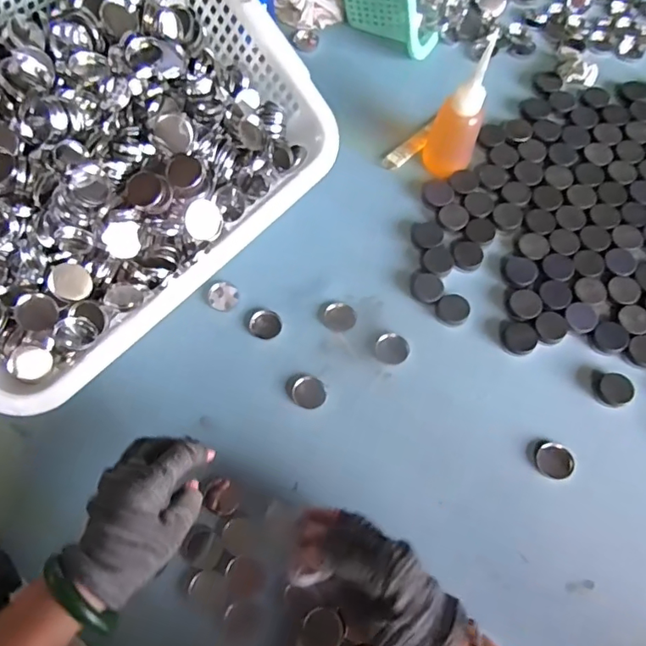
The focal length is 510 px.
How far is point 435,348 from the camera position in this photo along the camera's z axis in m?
0.540

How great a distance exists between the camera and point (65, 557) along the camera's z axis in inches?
13.60

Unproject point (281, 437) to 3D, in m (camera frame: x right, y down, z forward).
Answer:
(-0.043, 0.117, 0.495)

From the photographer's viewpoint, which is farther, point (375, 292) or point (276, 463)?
point (375, 292)

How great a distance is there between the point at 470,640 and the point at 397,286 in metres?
0.343

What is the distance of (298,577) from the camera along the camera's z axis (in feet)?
1.243

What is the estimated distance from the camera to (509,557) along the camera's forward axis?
1.507 feet

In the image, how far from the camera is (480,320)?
21.89 inches

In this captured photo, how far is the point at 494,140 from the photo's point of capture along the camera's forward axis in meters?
0.662

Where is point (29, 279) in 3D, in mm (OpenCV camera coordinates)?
(-267, -37, 446)

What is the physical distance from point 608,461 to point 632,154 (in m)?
0.379

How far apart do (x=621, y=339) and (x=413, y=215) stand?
10.05 inches

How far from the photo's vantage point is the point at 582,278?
1.895ft

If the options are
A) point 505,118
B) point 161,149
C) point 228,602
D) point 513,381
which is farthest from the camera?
point 505,118

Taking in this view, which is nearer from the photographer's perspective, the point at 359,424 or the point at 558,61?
the point at 359,424

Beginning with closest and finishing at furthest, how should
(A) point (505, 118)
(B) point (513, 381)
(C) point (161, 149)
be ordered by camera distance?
(C) point (161, 149)
(B) point (513, 381)
(A) point (505, 118)

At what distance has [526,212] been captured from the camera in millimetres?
613

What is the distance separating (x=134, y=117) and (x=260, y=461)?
13.69 inches

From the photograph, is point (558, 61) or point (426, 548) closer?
point (426, 548)

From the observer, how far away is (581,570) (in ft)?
1.487

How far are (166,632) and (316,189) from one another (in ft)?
1.619

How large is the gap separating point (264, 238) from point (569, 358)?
351 mm

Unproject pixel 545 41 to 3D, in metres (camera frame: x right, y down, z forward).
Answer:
(0.291, -0.367, 0.740)
